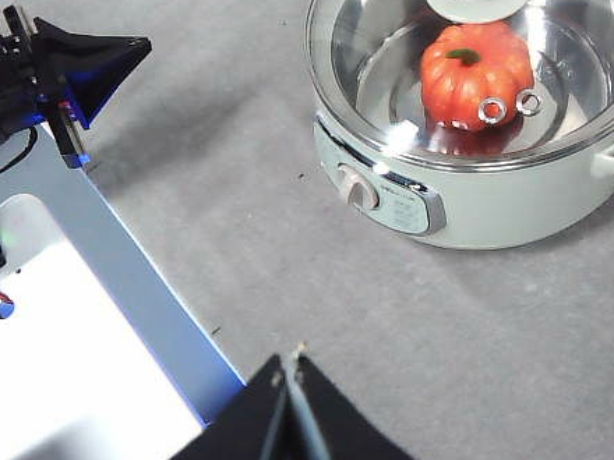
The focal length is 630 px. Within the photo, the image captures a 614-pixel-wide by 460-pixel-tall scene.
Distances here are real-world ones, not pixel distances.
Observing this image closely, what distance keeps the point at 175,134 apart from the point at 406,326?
11.70 inches

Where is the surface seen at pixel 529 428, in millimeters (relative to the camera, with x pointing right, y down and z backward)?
(154, 138, -438)

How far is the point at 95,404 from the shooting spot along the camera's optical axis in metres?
0.506

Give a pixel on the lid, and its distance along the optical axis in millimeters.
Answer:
(556, 16), 496 millimeters

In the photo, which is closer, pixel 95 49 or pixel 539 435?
pixel 539 435

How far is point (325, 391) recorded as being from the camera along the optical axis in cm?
10.9

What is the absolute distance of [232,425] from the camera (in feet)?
0.310

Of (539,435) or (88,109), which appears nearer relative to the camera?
(539,435)

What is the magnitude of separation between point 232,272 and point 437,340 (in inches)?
7.09

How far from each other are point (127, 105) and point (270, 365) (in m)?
0.576

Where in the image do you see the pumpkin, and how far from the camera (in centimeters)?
(475, 69), 44.6 centimeters

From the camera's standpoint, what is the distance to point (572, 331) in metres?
0.461

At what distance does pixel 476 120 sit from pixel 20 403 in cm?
43.0

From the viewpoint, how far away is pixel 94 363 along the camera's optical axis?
52.3 cm

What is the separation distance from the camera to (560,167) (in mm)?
386

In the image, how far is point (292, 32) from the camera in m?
0.645

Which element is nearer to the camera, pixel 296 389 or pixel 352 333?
pixel 296 389

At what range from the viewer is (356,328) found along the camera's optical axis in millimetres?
495

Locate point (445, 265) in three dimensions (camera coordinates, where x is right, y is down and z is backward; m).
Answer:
(0.110, 0.028, -0.503)
